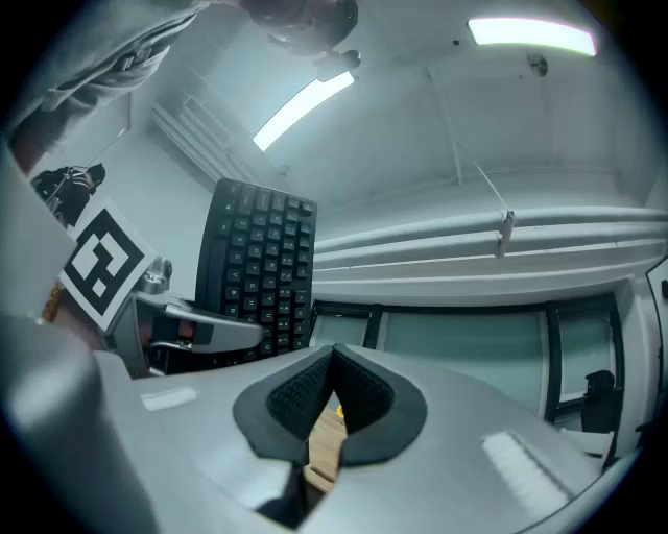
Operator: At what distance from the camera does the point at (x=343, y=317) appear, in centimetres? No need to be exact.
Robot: About 184 centimetres from the camera.
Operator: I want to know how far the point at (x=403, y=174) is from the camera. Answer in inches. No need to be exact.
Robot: 65 inches from the camera.
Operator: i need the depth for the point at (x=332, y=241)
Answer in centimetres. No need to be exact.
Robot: Roughly 130 centimetres from the viewpoint.
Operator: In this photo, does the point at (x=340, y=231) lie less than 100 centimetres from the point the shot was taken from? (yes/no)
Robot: no
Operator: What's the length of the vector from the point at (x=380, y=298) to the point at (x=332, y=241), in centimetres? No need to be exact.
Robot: Best guess: 71 centimetres.
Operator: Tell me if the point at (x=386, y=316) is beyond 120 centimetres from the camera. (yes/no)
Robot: yes
